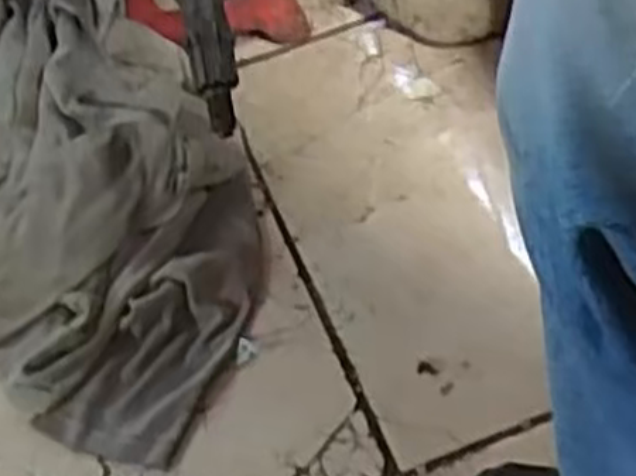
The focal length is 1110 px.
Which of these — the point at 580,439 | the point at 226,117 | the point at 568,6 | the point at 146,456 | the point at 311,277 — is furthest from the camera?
the point at 311,277

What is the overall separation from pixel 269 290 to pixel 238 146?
0.128 m

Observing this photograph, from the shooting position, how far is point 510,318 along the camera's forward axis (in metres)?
0.764

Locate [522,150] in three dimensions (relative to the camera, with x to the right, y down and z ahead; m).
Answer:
(0.072, -0.031, 0.394)

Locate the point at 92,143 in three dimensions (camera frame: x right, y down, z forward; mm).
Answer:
(-166, -70, 809)

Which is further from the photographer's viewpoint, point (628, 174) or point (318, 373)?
point (318, 373)

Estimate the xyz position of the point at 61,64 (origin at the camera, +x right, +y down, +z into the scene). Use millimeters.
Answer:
(-200, -135, 851)

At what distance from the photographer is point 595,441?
49.6 cm

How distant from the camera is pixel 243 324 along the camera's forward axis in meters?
0.771

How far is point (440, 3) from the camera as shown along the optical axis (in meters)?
0.884

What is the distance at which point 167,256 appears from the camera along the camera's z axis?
0.802 meters

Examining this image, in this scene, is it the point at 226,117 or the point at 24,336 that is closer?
the point at 226,117

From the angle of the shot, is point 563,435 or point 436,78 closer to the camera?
point 563,435

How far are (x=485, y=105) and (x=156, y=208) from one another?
0.272 metres

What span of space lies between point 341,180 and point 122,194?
16.9 cm

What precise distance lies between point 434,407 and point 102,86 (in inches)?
14.09

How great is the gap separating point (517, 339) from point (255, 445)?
0.621 feet

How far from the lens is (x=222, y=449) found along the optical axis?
0.716 metres

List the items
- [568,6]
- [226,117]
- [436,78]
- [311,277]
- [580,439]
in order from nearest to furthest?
1. [568,6]
2. [580,439]
3. [226,117]
4. [311,277]
5. [436,78]

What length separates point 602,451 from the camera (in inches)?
19.50

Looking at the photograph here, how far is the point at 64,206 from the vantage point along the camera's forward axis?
78.9 cm

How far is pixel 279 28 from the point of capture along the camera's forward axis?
90.7 centimetres

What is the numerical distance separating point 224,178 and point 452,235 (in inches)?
6.99
